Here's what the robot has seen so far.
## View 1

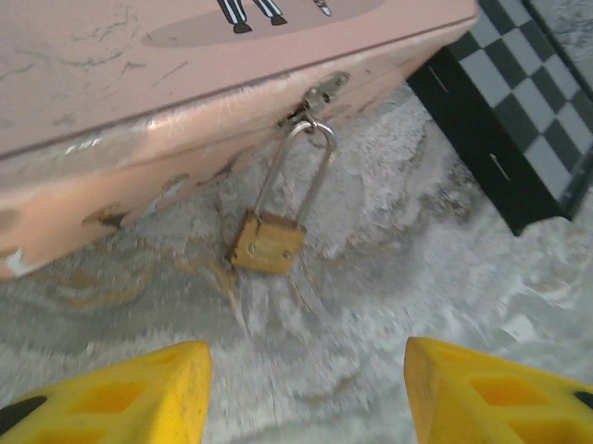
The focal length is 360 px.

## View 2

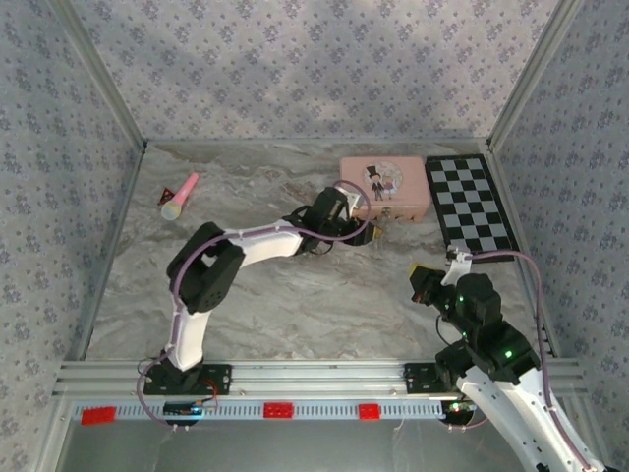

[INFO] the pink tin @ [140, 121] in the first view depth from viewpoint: 8.5 cm
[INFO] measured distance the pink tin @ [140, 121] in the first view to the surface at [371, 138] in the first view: 18.4 cm
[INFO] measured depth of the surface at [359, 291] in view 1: 20.2 cm
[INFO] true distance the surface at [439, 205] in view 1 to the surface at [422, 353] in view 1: 19.4 cm
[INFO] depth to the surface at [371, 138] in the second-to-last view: 24.5 cm
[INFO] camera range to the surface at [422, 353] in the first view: 8.0 cm
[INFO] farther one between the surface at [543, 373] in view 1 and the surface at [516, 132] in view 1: the surface at [516, 132] in view 1
